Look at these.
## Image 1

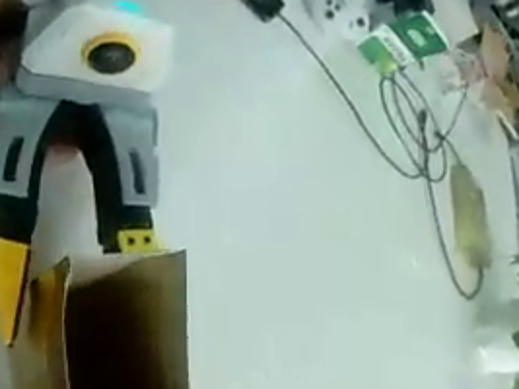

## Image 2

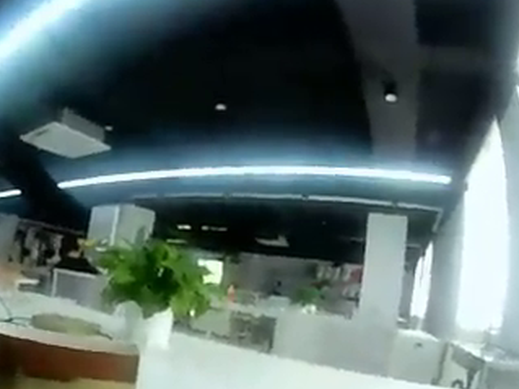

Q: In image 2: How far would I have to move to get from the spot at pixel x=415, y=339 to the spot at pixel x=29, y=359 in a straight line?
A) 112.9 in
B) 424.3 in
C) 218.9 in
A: A
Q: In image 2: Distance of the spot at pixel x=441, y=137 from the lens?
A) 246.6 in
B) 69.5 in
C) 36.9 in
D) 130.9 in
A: D
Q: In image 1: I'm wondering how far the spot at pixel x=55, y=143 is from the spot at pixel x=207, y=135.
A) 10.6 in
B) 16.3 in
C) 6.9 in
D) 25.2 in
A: C
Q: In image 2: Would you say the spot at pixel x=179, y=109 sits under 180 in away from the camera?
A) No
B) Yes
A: B
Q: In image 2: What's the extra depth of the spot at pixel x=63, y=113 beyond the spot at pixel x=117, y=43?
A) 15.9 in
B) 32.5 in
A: B
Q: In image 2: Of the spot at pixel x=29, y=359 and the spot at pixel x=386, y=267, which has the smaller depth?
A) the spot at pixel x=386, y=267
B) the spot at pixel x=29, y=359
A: B
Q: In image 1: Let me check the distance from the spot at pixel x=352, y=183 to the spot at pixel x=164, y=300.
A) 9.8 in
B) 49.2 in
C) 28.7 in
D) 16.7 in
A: D
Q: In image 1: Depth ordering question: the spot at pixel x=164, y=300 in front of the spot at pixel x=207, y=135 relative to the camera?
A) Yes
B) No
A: A
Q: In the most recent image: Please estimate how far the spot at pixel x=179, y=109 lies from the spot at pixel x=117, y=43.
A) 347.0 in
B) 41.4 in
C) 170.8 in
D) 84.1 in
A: B
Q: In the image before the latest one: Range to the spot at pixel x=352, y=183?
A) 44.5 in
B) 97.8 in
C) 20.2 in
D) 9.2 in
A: C
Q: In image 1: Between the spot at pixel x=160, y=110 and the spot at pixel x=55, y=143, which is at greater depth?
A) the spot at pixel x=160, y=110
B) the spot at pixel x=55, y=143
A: A
